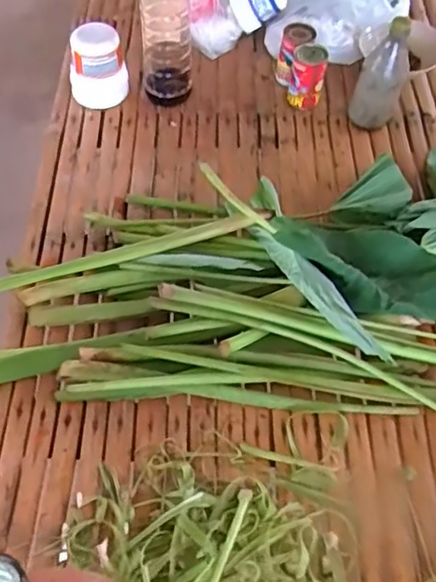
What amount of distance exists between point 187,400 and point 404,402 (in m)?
0.253

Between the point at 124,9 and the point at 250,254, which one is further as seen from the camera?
the point at 124,9

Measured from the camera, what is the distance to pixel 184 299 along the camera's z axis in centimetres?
71.8

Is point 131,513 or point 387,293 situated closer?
point 131,513

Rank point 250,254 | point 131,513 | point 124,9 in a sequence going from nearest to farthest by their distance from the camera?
point 131,513 < point 250,254 < point 124,9

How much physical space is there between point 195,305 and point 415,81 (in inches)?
22.38

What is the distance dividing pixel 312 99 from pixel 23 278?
21.34 inches

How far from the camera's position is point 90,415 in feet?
2.266

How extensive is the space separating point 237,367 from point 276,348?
0.190ft

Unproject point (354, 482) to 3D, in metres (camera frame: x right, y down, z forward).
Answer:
(0.152, 0.214, 0.664)

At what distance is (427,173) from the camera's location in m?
0.896

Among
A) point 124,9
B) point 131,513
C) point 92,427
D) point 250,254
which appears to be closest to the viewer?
point 131,513

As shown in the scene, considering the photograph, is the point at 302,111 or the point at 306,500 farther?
the point at 302,111

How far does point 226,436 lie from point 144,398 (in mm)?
107

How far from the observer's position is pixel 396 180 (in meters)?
0.807

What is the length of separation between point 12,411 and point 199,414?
0.223m

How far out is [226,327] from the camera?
2.357 feet

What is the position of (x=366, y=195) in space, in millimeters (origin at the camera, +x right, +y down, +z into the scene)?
(201, -130, 827)

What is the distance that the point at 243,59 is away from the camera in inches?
41.76

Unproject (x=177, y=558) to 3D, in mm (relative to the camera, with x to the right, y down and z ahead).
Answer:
(-41, 271, 591)

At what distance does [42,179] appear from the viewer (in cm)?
88.0

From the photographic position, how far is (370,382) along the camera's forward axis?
706 mm

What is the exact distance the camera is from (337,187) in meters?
0.916
